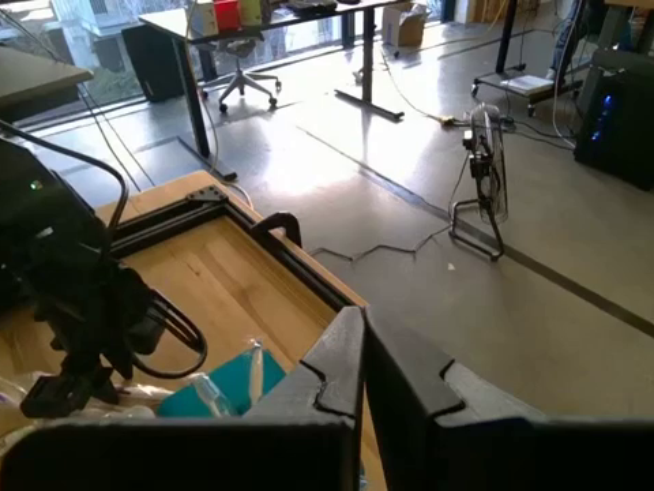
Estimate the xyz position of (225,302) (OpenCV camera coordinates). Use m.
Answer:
(-0.146, 0.082, 0.636)

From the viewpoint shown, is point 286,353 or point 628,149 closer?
point 286,353

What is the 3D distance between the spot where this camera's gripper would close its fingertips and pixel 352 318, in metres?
0.015

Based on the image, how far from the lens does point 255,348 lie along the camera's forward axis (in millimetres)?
477

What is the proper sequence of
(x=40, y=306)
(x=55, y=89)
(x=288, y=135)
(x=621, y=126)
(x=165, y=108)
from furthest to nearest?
(x=165, y=108), (x=288, y=135), (x=621, y=126), (x=55, y=89), (x=40, y=306)

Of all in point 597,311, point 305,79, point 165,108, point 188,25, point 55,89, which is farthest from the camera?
point 305,79

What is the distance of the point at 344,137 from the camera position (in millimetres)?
3009

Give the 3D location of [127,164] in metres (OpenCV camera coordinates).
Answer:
(-1.246, -0.506, 2.740)

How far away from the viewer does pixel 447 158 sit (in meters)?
2.731

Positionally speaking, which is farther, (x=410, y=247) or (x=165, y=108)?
(x=165, y=108)

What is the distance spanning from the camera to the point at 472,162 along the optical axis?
6.391ft

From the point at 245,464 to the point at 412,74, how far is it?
13.955ft

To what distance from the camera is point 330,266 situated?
6.513ft

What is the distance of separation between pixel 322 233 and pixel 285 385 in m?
2.107

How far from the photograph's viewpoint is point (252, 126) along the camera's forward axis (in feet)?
10.420

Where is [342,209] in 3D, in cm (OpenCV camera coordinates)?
(8.3, -19.0, 233.7)

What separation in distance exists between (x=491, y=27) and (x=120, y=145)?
14.147 ft

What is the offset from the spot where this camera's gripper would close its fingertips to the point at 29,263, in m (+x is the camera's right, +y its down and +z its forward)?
(-0.260, -0.003, 0.258)

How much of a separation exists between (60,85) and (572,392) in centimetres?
170.8

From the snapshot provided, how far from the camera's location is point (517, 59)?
3.815 meters

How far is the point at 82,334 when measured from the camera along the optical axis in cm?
42.9

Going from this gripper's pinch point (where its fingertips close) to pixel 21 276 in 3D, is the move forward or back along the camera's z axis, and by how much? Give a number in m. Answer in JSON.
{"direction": "forward", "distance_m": 0.262}

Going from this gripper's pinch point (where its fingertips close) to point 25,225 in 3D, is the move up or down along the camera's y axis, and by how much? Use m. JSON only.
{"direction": "up", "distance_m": 0.035}

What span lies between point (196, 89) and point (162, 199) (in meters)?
1.975

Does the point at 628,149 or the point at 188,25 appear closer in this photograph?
the point at 188,25

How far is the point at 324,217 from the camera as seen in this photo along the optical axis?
7.497 feet

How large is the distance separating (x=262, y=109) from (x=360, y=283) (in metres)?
2.033
